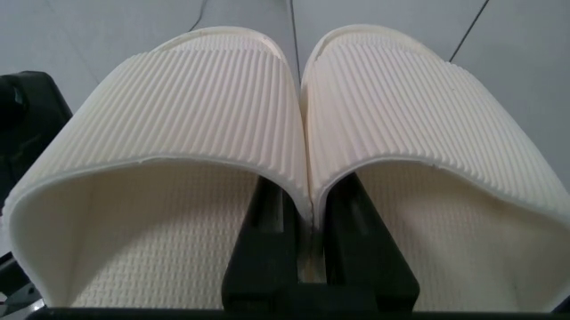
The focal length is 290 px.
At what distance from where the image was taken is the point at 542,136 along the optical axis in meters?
0.28

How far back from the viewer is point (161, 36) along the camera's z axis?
1.01 metres

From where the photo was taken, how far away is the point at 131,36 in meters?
1.04

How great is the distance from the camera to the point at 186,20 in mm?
1021

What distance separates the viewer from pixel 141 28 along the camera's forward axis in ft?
3.42

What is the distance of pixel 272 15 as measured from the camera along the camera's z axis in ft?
3.19

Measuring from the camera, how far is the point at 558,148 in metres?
0.27

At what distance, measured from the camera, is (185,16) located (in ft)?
3.37
